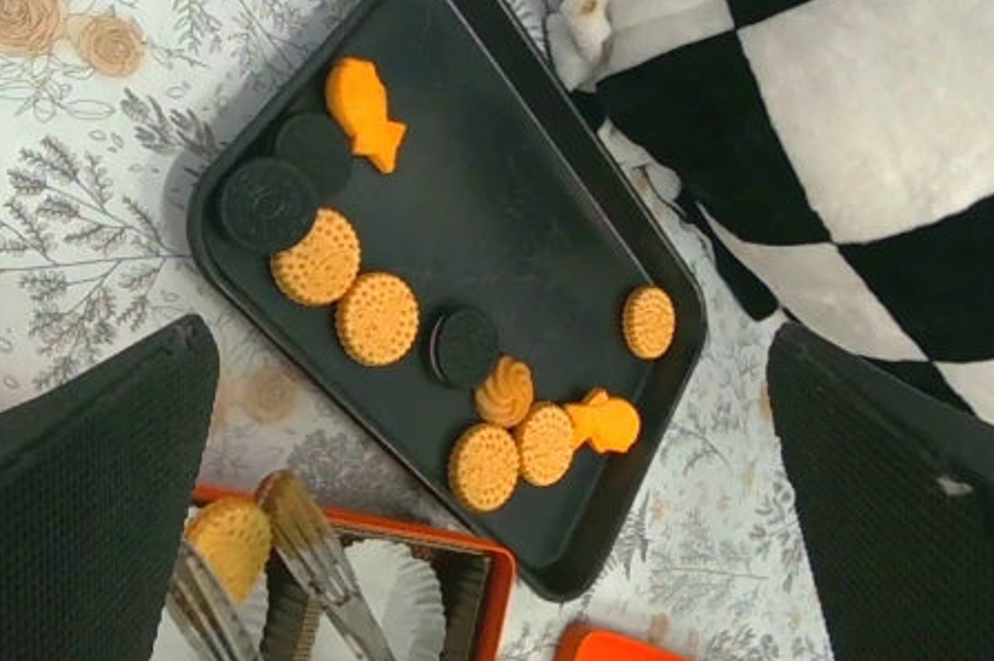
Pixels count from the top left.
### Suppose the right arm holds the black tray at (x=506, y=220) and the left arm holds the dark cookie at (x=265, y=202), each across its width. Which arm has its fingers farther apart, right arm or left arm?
right arm

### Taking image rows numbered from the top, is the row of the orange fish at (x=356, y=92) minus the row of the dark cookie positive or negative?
negative

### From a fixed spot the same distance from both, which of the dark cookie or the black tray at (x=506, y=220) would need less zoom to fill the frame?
the black tray

